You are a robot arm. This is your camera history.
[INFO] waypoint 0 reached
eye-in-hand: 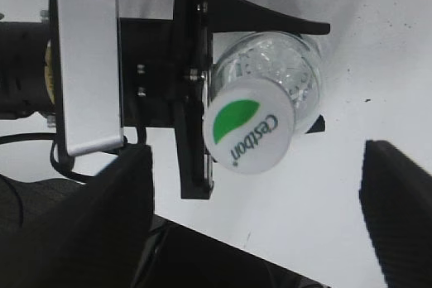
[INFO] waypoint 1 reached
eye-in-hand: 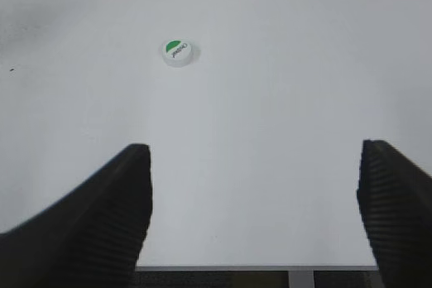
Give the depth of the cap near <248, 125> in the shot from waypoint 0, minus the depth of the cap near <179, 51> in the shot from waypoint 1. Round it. -29 cm
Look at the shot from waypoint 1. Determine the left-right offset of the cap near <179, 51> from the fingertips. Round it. left 8 cm
